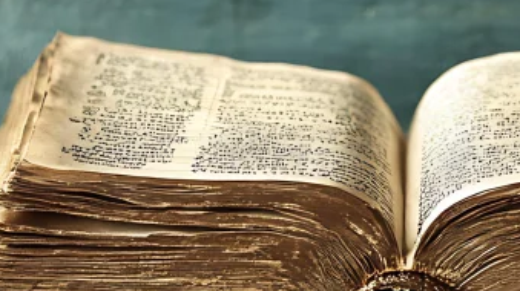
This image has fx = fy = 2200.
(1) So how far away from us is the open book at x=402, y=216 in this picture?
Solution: About 0.867 m.
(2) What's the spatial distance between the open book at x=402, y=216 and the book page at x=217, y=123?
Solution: About 0.086 m apart.
